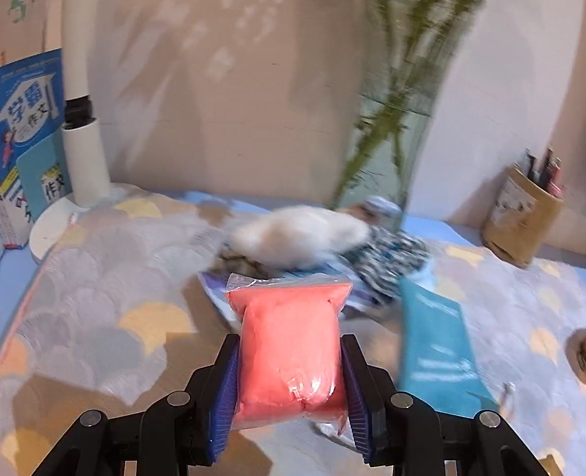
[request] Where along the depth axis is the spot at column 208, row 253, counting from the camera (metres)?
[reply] 0.274 metres
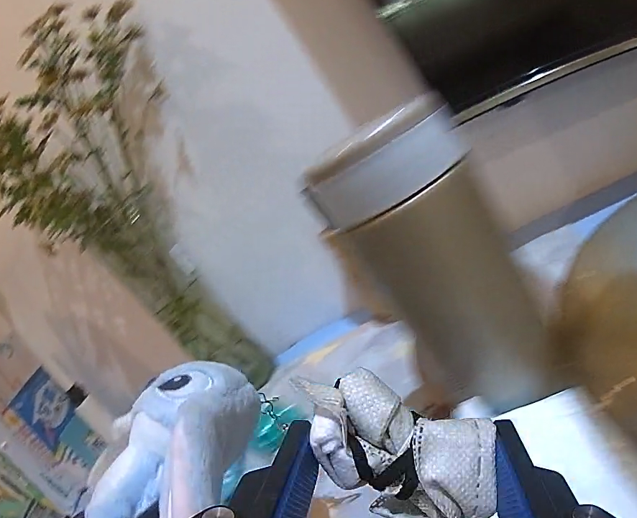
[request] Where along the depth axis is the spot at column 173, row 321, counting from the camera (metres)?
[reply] 0.556 metres
